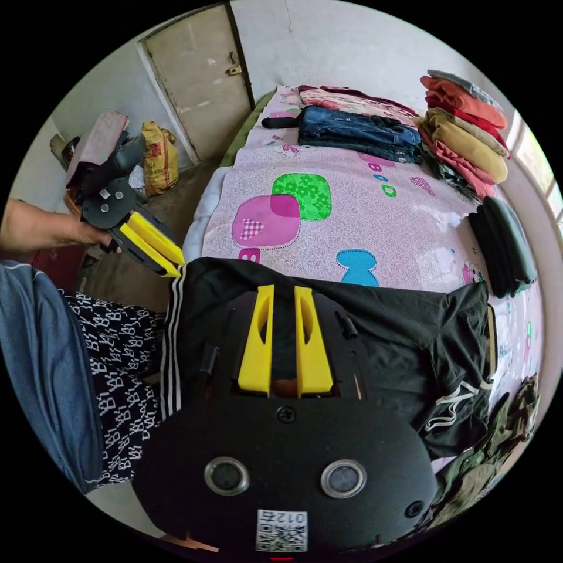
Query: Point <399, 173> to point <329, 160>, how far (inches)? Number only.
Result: 10.7
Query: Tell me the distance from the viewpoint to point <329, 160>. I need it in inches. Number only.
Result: 17.0
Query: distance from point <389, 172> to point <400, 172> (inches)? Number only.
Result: 2.7
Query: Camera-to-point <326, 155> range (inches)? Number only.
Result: 17.4
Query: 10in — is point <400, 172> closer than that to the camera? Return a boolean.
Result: False
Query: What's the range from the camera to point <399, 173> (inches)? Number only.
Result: 16.6
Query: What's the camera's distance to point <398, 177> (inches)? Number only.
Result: 16.2
